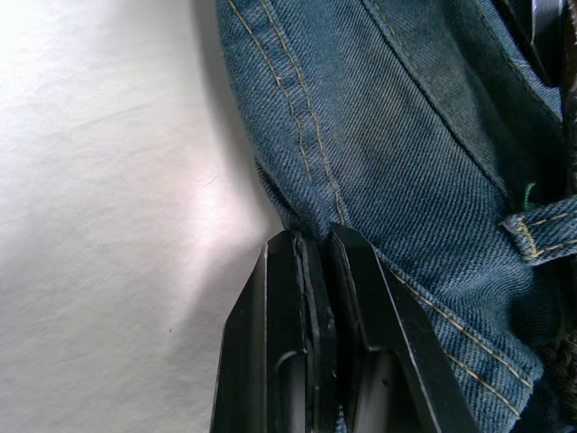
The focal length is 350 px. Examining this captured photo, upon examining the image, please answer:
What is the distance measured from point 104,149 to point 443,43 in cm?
12.3

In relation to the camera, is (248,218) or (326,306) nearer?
(326,306)

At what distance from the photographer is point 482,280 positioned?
0.09 metres

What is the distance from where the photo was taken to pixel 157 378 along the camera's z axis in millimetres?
92

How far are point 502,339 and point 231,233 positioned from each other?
0.08m

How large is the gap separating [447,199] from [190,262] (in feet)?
0.25

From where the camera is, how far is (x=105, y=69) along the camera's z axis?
0.385 feet

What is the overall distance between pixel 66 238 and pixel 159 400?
5.0cm

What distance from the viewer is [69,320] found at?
0.09 m

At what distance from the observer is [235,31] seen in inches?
4.05

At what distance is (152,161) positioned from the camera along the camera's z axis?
10.9cm

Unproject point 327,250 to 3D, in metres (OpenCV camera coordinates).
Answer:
(0.009, 0.008, 0.083)

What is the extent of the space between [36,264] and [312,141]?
0.268 ft

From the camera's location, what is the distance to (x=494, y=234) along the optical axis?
9.6cm

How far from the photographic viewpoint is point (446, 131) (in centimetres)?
11.2

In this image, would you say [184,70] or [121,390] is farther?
[184,70]

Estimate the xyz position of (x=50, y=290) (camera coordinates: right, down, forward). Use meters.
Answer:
(-0.063, 0.020, 0.092)

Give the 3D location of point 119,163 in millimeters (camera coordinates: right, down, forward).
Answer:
(-51, -16, 107)

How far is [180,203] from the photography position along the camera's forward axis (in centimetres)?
10.7

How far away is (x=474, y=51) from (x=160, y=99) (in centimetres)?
11.4
